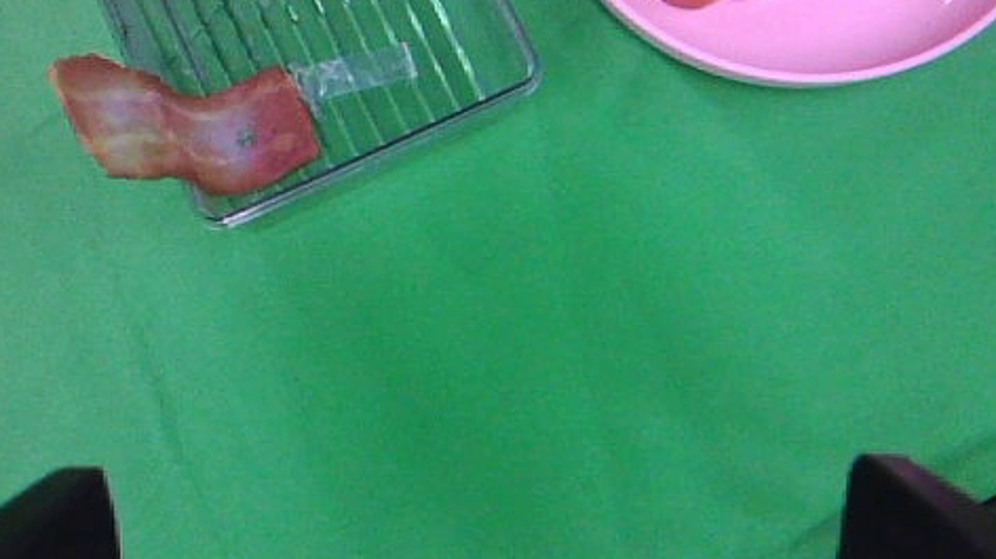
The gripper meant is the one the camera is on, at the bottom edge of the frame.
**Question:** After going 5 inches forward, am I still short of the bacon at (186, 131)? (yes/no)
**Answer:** Yes

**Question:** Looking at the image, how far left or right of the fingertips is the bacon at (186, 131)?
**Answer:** Left by 10.4 centimetres

